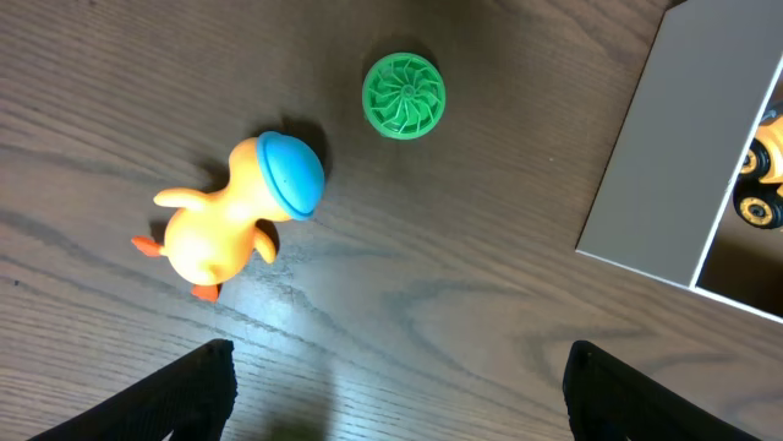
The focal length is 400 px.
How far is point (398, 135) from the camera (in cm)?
24.6
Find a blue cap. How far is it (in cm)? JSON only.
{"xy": [289, 163], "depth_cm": 21.6}
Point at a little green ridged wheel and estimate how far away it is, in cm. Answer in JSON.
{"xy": [404, 91], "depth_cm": 23.8}
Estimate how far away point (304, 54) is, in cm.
25.3
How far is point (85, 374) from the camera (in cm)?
25.9
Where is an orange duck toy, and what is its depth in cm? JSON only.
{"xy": [273, 191], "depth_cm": 21.3}
